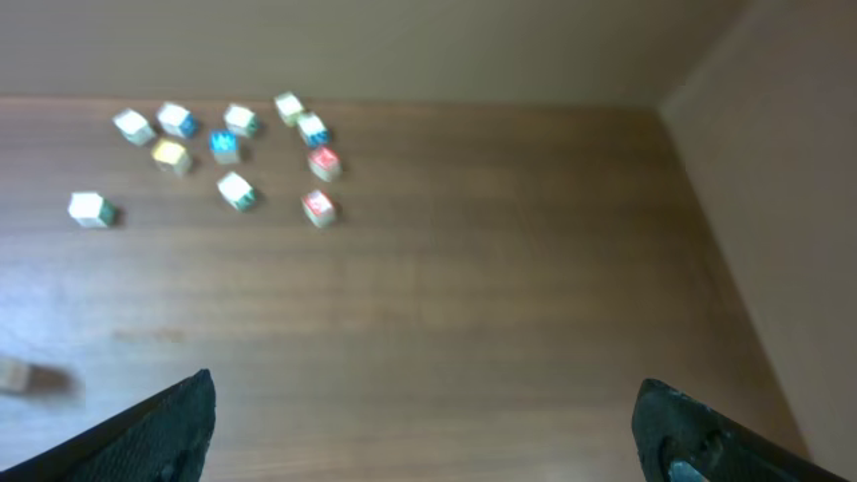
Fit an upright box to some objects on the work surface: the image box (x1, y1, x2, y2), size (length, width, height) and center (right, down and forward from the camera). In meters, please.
- small white box: [68, 191, 116, 228], [0.046, 0.038, 0.030], [-0.436, -0.038, 0.558] m
- small white box: [218, 171, 257, 212], [0.065, 0.035, 0.029], [-0.273, -0.071, 0.601] m
- small red white box: [303, 190, 336, 228], [0.039, 0.036, 0.032], [-0.152, -0.042, 0.604] m
- small blue white box: [210, 130, 241, 165], [0.041, 0.037, 0.033], [-0.293, -0.135, 0.629] m
- small red white box: [308, 147, 341, 182], [0.043, 0.034, 0.032], [-0.152, -0.111, 0.640] m
- small white box: [297, 112, 329, 149], [0.067, 0.034, 0.032], [-0.185, -0.173, 0.667] m

